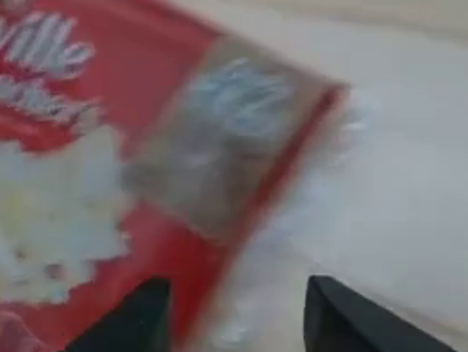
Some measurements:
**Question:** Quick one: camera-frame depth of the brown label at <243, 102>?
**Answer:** The camera is 14.5 cm from the brown label at <243, 102>.

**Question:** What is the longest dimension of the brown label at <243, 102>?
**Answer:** Estimated 4.6 cm.

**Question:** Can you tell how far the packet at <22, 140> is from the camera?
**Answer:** Roughly 16.3 cm.

